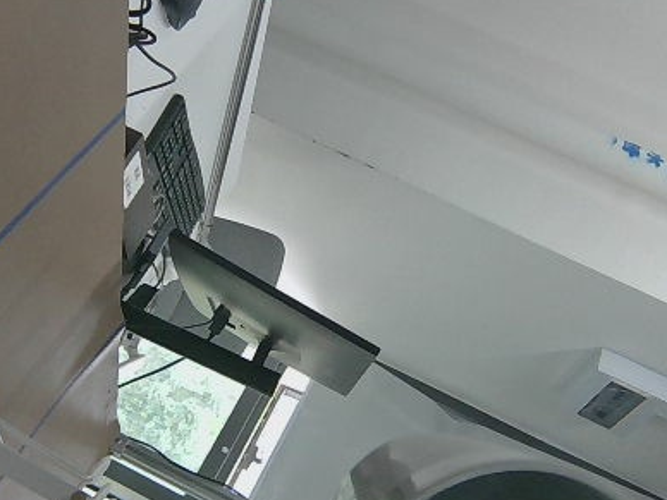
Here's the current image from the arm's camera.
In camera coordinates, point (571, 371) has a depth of 2.7 m.
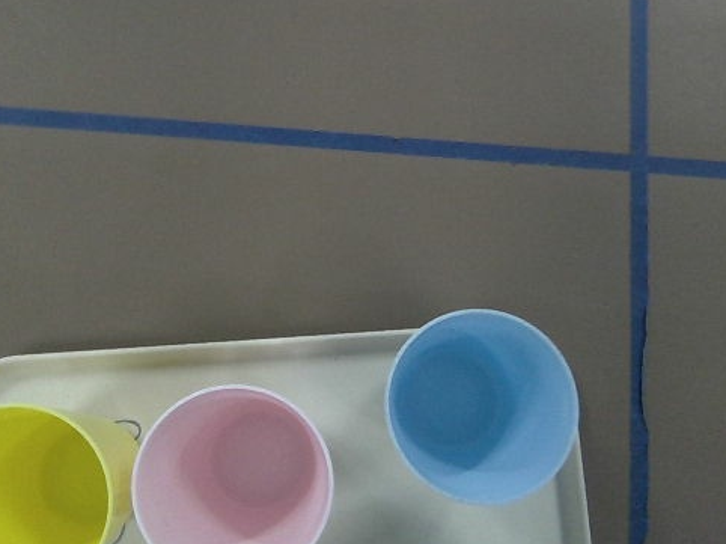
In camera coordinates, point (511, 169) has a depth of 0.4 m.
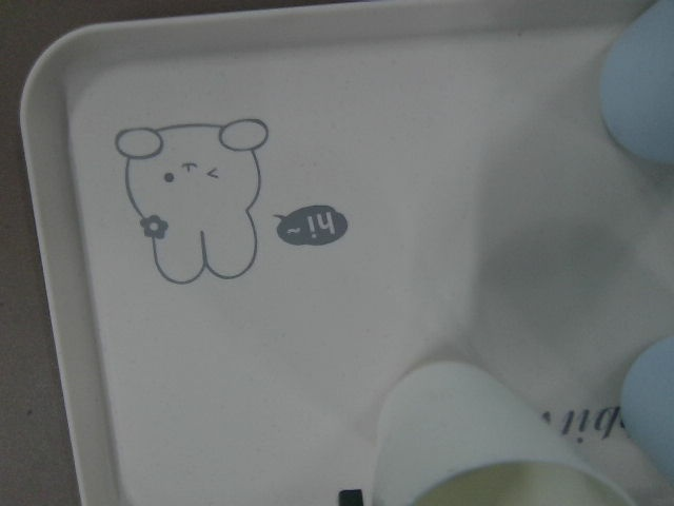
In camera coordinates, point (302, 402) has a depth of 0.2 m.
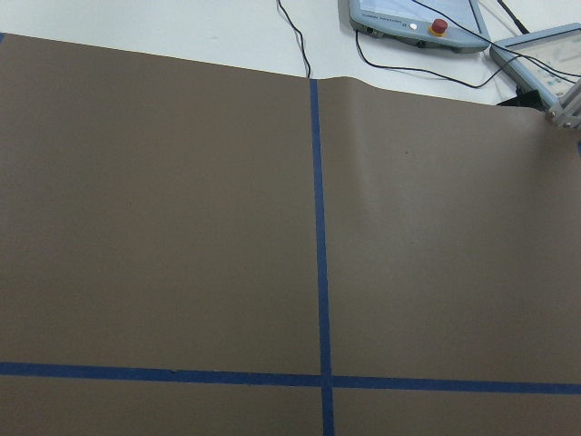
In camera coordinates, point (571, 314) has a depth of 0.5 m.
